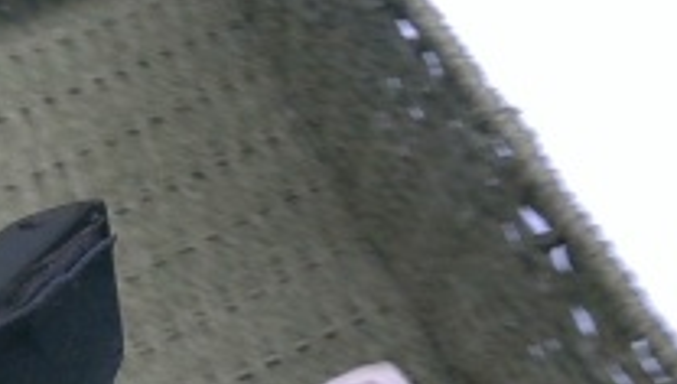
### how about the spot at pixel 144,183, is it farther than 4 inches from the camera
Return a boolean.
True

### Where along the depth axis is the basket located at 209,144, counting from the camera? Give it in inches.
10.6

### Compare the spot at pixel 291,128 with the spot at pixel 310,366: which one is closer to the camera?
spot at pixel 310,366

